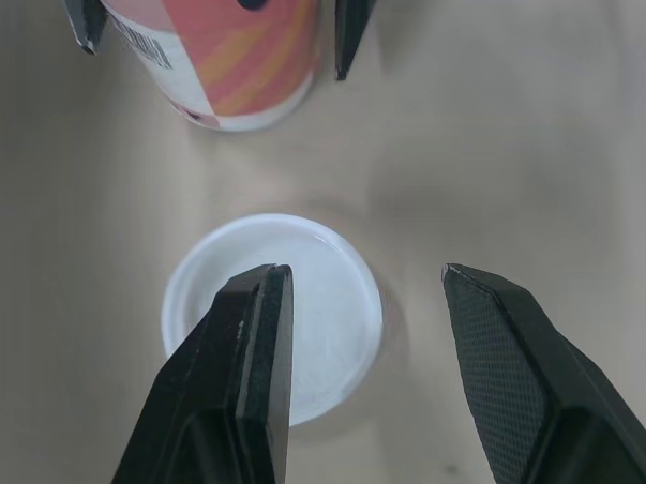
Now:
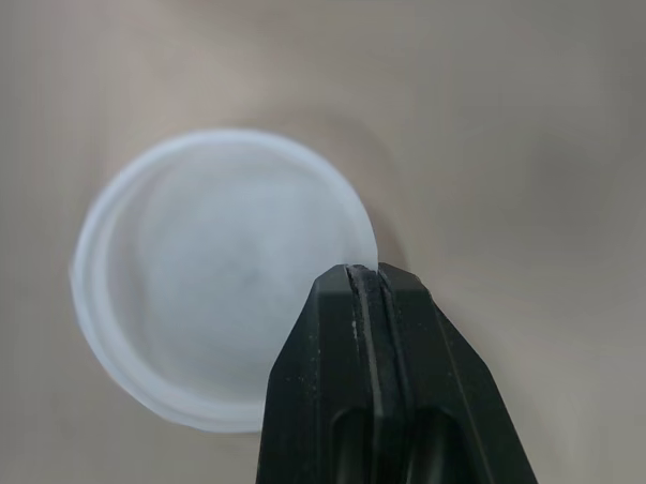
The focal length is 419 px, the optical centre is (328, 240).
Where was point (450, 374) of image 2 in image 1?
on the gripper
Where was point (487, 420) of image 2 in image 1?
on the gripper
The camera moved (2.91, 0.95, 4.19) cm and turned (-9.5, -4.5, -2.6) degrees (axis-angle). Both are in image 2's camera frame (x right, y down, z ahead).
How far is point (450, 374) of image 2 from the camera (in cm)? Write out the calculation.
Same point in image 1: it moves with the camera, so can't triangulate
Depth ≈ 6.0 cm
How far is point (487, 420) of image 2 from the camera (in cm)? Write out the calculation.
Same point in image 1: it moves with the camera, so can't triangulate
Depth ≈ 5.7 cm
